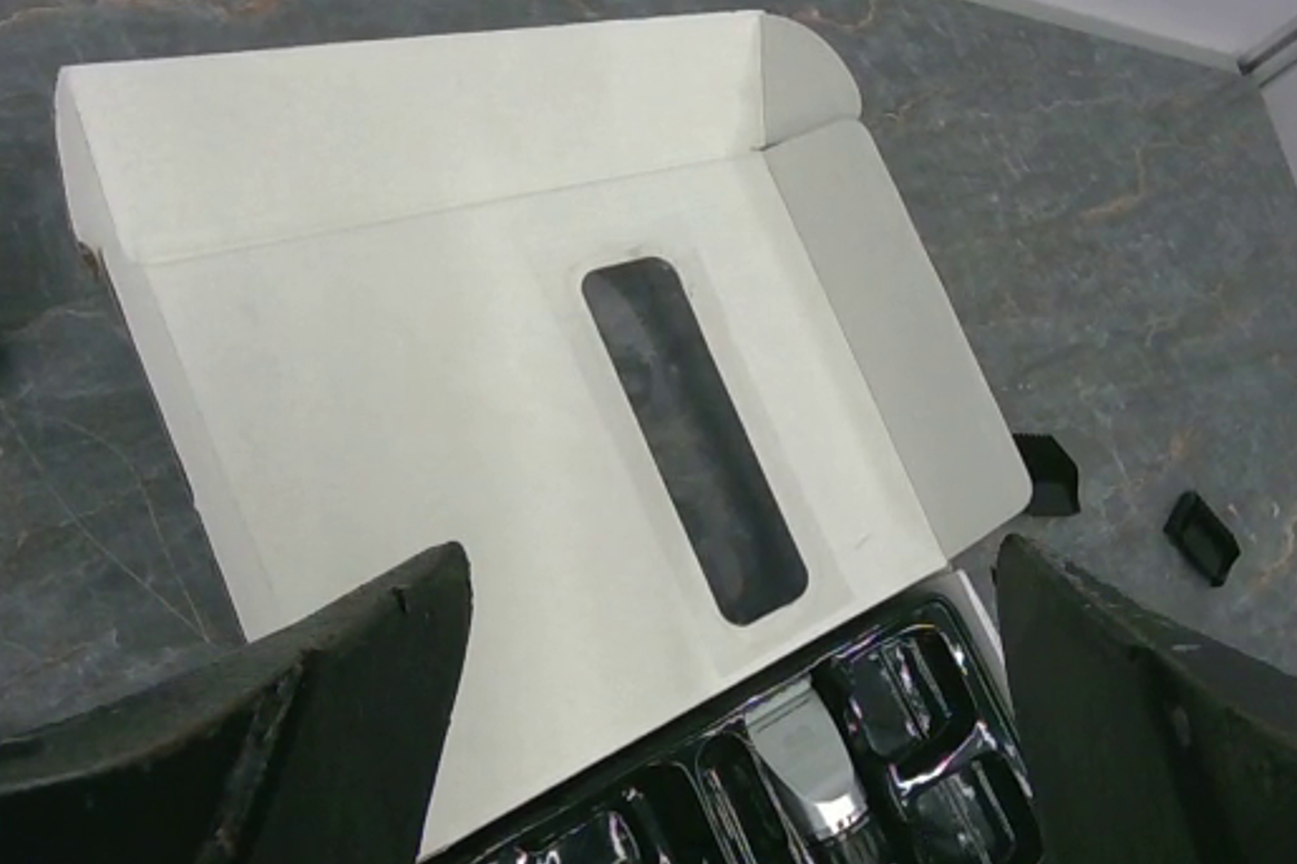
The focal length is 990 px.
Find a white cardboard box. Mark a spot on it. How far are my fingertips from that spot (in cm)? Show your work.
Where the fingertips would meet: pixel (731, 561), depth ≈ 14.9 cm
White cardboard box: pixel (351, 238), depth ≈ 34.7 cm
Ahead = object depth - fingertip depth = 34.7 - 14.9 = 19.8 cm
Right of the fingertips ≈ -13.6 cm
Down from the fingertips ≈ -8.9 cm
Straight-line distance = sqrt(ahead^2 + right^2 + down^2) = sqrt(19.8^2 + (-13.6)^2 + (-8.9)^2) = 25.6 cm
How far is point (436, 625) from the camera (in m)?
0.132
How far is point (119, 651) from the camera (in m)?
0.333
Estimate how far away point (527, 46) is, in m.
0.372
